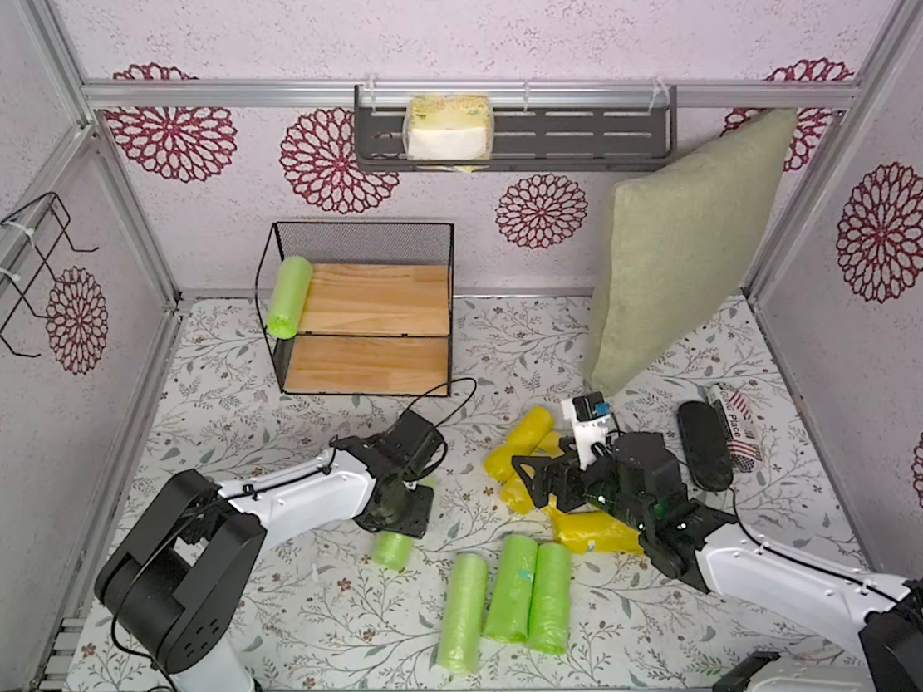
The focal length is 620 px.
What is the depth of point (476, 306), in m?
1.221
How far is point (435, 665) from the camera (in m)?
0.801
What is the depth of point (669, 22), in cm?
88.8
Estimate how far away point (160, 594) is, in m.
0.466
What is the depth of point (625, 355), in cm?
100.7
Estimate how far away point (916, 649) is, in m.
0.429
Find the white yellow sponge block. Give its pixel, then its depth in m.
(442, 130), 0.924 m
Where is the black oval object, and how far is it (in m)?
(709, 419), 1.033 m
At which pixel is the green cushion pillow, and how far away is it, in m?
(684, 229), 0.859 m
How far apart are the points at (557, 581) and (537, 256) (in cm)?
63.8
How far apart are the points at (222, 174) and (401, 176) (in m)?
0.309
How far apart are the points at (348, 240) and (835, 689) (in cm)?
95.8
